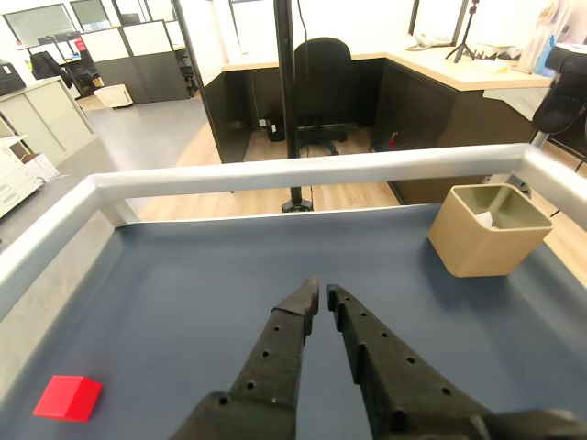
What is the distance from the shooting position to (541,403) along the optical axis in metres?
0.209

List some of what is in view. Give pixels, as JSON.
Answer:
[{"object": "pale rail", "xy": [303, 173]}]
